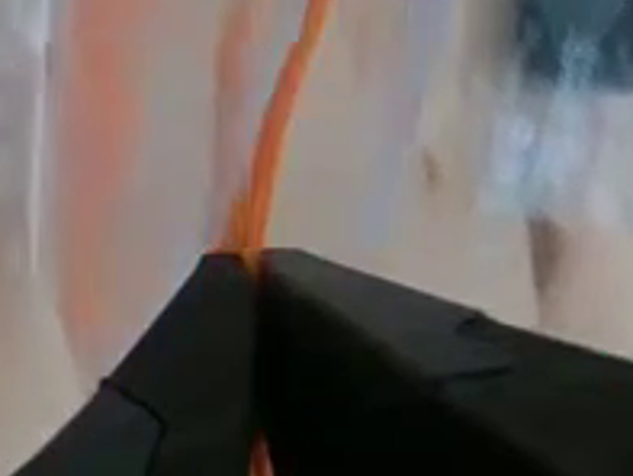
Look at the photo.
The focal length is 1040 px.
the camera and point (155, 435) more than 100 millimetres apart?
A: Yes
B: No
B
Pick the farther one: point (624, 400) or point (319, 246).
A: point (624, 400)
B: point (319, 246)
B
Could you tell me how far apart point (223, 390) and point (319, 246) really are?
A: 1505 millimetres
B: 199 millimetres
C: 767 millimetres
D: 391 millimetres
B
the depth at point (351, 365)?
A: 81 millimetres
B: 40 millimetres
A
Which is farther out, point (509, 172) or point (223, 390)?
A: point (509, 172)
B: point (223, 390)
A
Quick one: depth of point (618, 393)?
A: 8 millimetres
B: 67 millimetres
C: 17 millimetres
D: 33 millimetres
B
